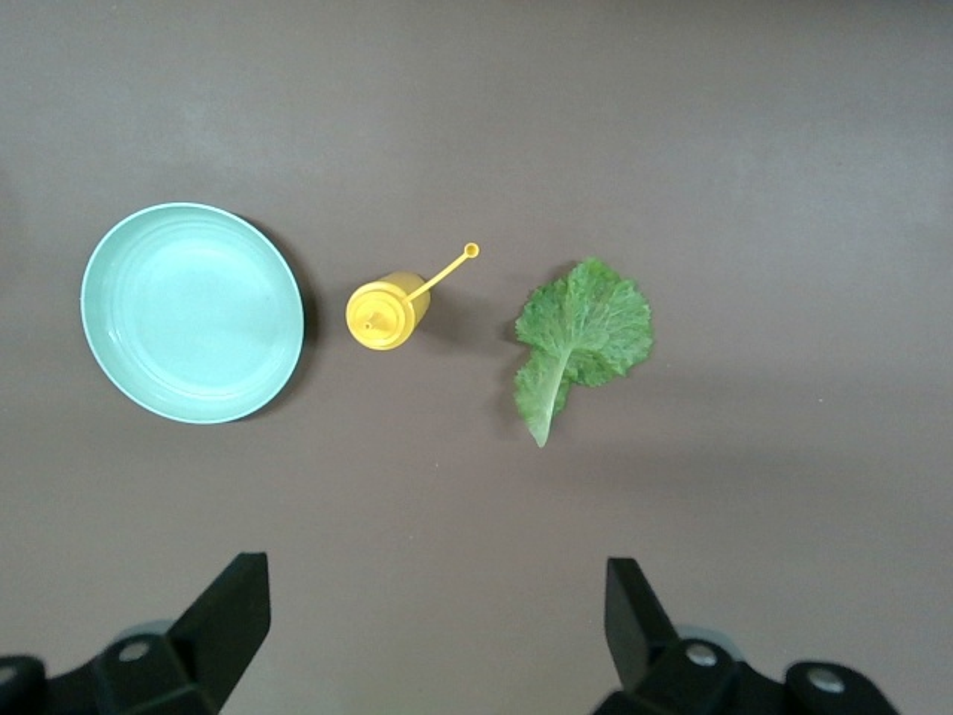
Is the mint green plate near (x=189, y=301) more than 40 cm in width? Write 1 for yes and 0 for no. 0
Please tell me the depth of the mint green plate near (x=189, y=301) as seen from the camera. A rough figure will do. 53 cm
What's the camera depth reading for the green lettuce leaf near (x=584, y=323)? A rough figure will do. 52 cm
